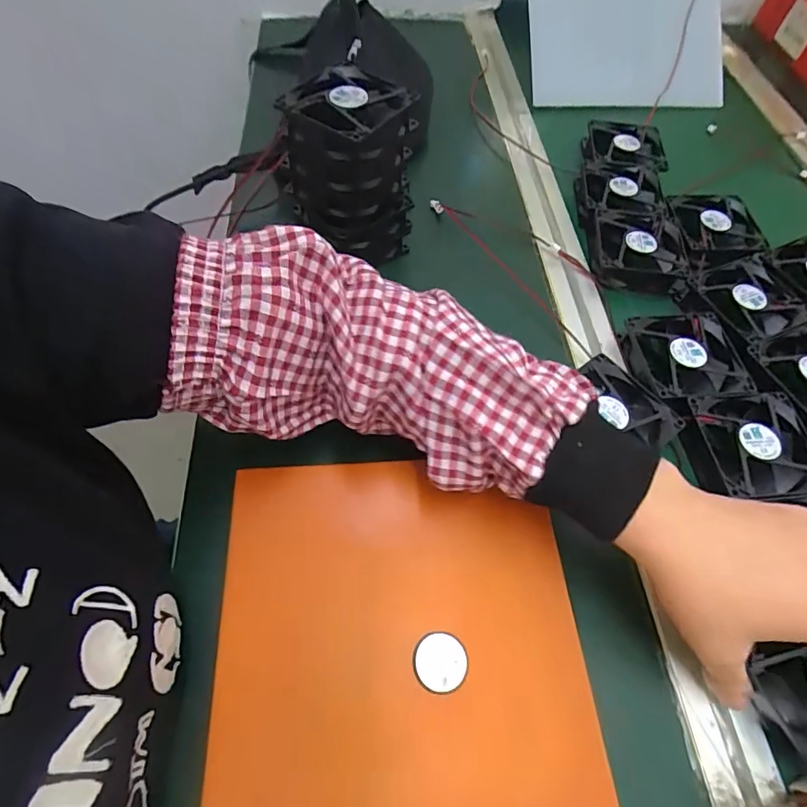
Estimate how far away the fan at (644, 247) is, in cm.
45.5
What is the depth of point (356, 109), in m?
0.35
